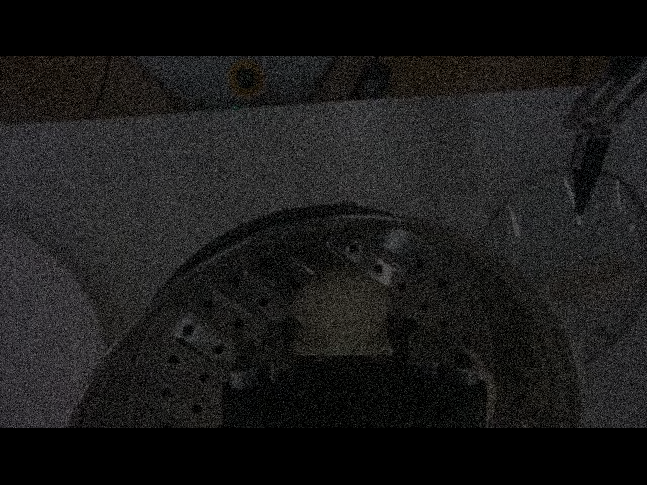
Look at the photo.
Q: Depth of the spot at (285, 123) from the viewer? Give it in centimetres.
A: The distance from the camera to the spot at (285, 123) is 36.3 centimeters.
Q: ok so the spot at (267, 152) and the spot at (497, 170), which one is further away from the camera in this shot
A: Of the spot at (267, 152) and the spot at (497, 170), the more remote from the camera is the spot at (497, 170).
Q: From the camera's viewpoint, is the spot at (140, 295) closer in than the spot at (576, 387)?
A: No
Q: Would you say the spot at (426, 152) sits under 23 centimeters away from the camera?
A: No
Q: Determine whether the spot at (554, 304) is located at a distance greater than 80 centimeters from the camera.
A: No
